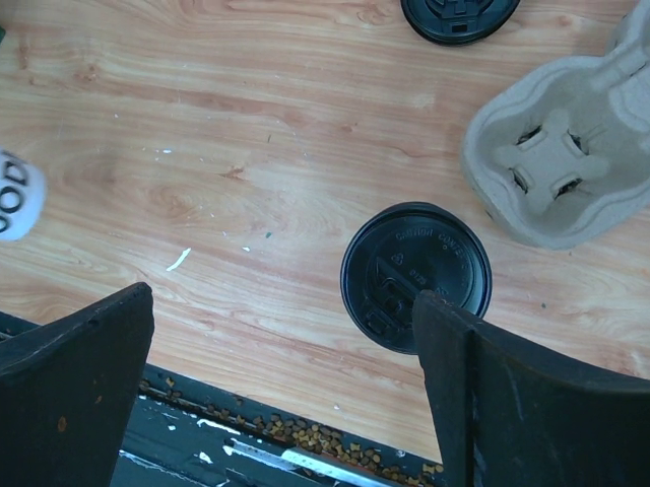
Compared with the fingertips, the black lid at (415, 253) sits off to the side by 7.3 centimetres right.
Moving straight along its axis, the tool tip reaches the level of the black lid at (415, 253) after 7.4 centimetres.
